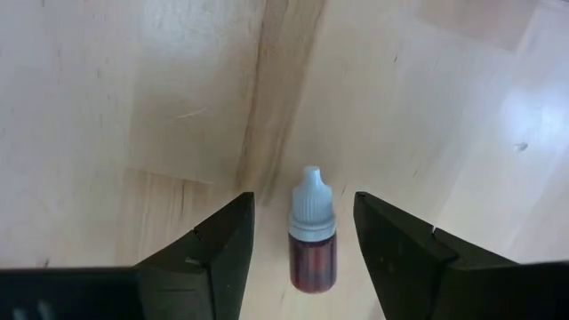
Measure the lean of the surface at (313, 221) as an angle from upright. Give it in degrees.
66°.
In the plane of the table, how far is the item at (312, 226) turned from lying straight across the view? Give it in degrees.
89°.
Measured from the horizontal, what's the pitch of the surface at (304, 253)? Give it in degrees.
21°.
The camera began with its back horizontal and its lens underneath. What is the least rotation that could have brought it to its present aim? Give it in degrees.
19°.
